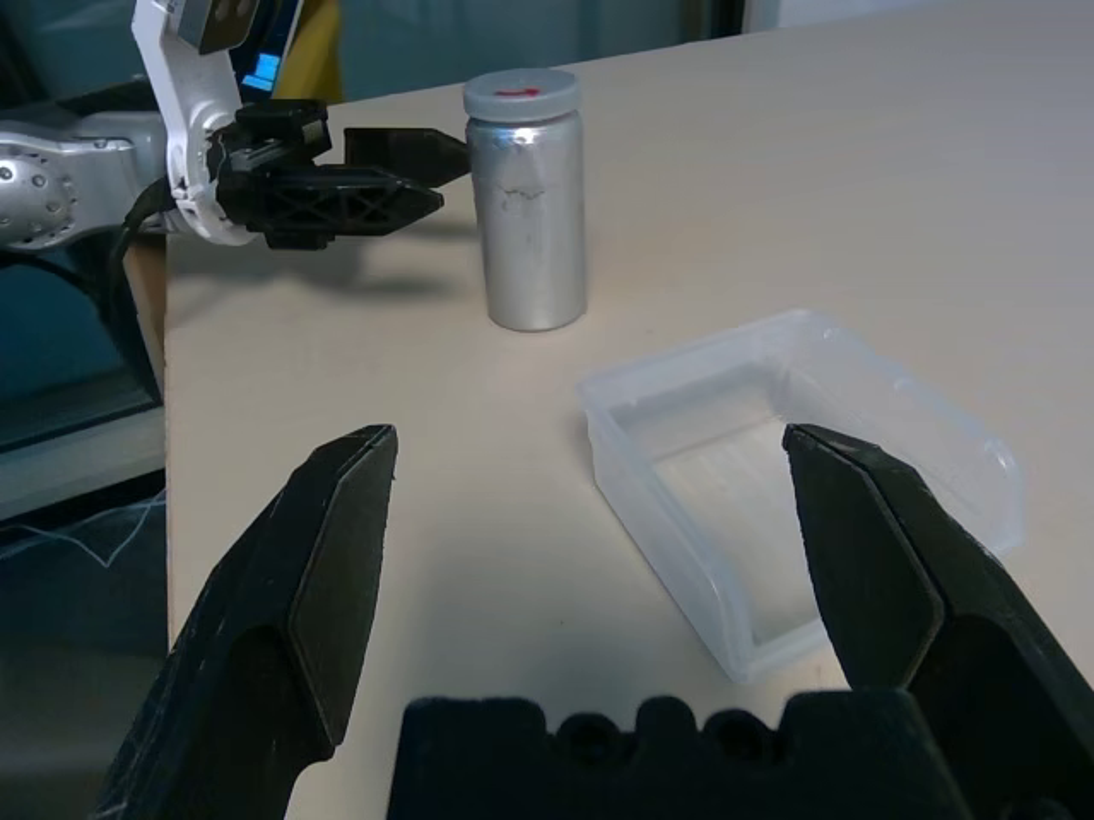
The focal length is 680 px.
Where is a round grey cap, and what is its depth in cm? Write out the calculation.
Pixel: (518, 94)
Opposite edges: (464, 95), (578, 95)
Size in the image = 578 − 464 = 114 px
Real size ≈ 5.0 cm
Distance from the camera = focal length × real size ÷ size in the image = 680 × 5.0 ÷ 114 = 29.8 cm
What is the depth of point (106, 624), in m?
1.17
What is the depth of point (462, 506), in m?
0.26
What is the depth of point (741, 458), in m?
0.27
